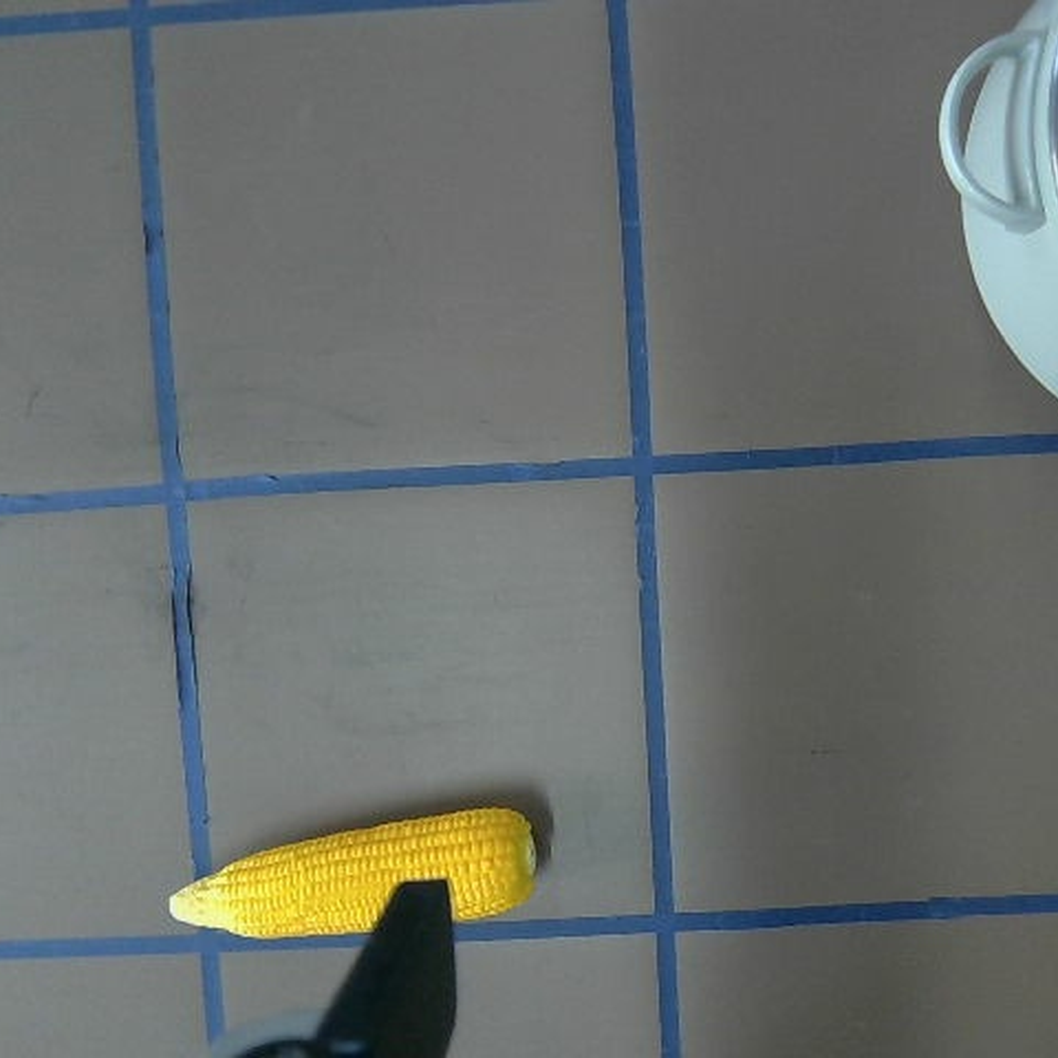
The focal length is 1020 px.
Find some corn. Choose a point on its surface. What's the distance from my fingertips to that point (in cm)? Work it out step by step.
Where the fingertips would meet: at (754, 898), depth ≈ 16.0 cm
Corn: at (329, 882), depth ≈ 48.7 cm
Forward = object depth − fingertip depth = 48.7 − 16.0 = 32.7 cm
Right of the fingertips ≈ -17.9 cm
Down from the fingertips ≈ 11.2 cm
Distance = √(forward² + right² + down²) = √(32.7² + (-17.9)² + 11.2²) = 38.9 cm
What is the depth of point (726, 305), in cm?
51.2
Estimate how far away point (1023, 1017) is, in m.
0.530
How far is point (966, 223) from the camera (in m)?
0.464
